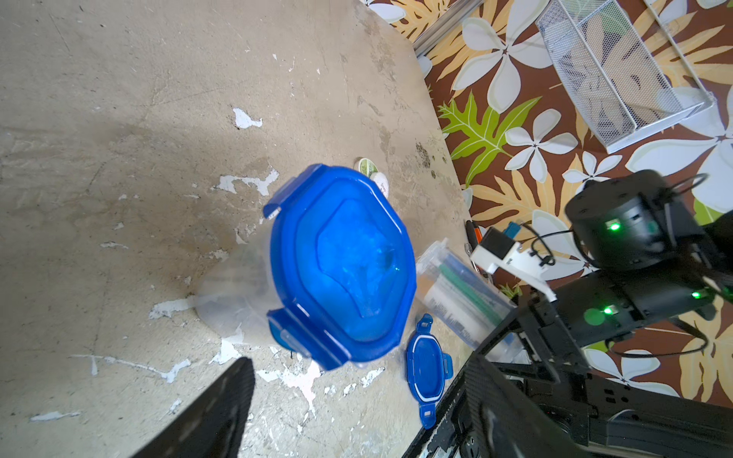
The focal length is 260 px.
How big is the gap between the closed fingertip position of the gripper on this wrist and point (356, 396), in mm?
212

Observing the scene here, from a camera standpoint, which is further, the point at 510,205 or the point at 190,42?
the point at 510,205

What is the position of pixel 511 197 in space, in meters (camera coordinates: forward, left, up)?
(0.657, -0.374, 0.069)

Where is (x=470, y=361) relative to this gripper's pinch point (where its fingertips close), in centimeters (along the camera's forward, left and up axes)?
(0.2, -4.0, 0.3)

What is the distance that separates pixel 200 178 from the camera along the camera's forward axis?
0.721 feet

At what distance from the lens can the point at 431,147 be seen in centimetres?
59.9

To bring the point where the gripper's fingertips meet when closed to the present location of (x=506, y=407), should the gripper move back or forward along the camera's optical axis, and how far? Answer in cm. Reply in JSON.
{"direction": "back", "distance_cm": 2.3}

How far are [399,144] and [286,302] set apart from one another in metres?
0.45

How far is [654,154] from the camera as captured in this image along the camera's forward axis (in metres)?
0.48

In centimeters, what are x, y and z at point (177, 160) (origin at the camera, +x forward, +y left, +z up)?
(21.1, 15.4, 5.1)

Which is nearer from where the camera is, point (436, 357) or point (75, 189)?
point (75, 189)

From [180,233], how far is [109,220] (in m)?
0.04

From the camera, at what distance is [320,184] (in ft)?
0.36

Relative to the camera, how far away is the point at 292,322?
0.09 meters

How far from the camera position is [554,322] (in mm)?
242

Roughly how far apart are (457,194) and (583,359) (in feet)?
1.46

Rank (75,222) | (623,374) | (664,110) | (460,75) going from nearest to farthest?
(75,222), (664,110), (623,374), (460,75)

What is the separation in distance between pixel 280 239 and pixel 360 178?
0.05 metres

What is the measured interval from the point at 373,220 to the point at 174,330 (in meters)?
0.16

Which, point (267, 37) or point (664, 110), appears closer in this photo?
point (267, 37)

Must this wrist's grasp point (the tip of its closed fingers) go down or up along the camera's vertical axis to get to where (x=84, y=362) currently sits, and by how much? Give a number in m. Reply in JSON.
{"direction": "down", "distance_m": 0.023}

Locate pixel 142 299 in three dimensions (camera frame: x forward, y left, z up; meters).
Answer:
(0.172, 0.149, -0.046)

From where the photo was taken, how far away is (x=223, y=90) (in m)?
0.26

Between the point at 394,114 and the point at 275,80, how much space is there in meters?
0.27

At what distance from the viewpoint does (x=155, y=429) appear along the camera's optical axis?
16.0cm

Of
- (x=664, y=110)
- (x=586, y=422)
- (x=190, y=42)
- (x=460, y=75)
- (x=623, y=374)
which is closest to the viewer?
(x=190, y=42)

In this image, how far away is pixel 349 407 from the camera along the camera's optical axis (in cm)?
26.1
